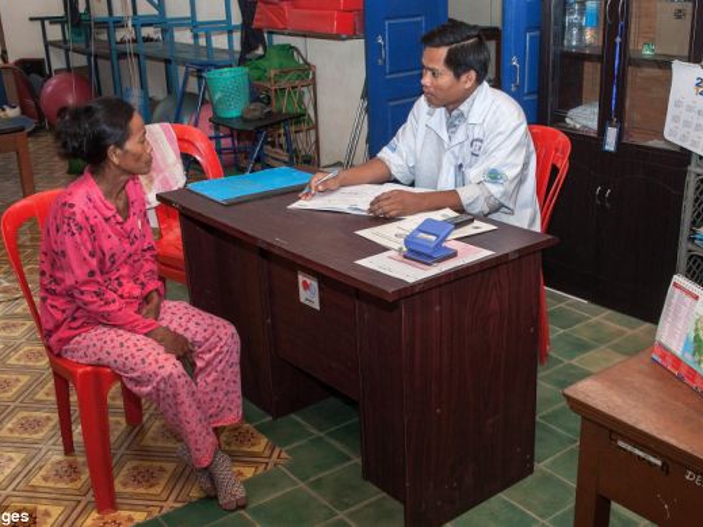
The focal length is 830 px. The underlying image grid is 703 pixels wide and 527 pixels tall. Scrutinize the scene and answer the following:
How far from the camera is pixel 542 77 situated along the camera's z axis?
12.7 feet

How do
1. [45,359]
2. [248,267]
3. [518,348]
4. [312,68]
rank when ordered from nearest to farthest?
1. [518,348]
2. [248,267]
3. [45,359]
4. [312,68]

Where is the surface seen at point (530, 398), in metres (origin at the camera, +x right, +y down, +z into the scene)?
(0.54, 0.41, 2.54)

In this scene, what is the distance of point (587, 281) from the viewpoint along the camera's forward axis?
153 inches

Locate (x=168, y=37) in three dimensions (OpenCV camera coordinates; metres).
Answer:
(-1.60, -1.99, 7.28)

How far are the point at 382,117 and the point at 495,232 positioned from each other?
285 cm

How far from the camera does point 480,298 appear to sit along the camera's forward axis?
228 cm

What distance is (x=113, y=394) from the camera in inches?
129

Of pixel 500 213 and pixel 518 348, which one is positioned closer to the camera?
pixel 518 348

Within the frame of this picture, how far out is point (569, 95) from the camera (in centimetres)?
395

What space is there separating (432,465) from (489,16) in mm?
4171

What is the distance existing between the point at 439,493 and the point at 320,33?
3.81 metres

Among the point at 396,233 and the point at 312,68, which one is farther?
the point at 312,68

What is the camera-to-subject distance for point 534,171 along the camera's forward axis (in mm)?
2895

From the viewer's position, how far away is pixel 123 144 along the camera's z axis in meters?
2.39

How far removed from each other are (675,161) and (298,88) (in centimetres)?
338

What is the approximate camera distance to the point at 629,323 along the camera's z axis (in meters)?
3.69

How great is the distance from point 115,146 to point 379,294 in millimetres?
925

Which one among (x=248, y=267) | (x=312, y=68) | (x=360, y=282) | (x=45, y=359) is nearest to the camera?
(x=360, y=282)

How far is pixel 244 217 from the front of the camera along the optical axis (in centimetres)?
266

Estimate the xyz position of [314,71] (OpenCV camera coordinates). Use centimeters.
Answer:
(-27, -143, 618)

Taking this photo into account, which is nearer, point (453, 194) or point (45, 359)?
point (453, 194)

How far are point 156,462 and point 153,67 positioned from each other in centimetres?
650
